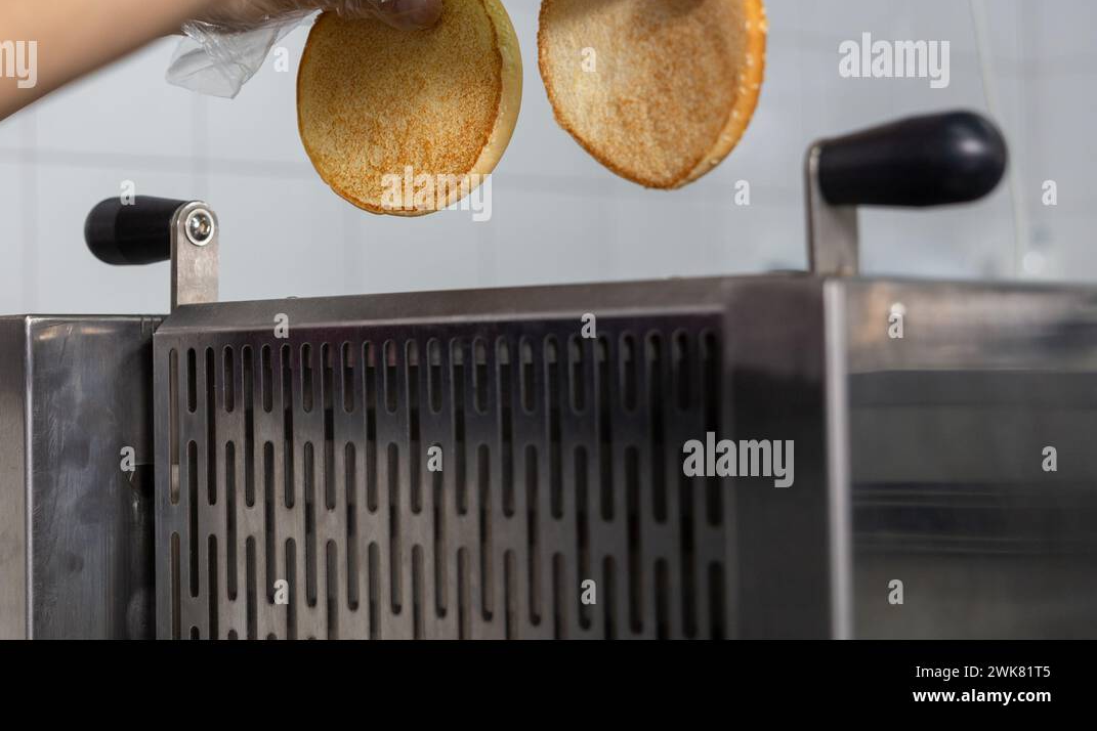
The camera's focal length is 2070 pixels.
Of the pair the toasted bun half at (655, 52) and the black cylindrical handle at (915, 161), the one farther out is the toasted bun half.
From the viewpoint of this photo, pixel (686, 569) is 699 millimetres away.
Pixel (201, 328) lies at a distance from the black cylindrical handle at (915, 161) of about 320 millimetres.
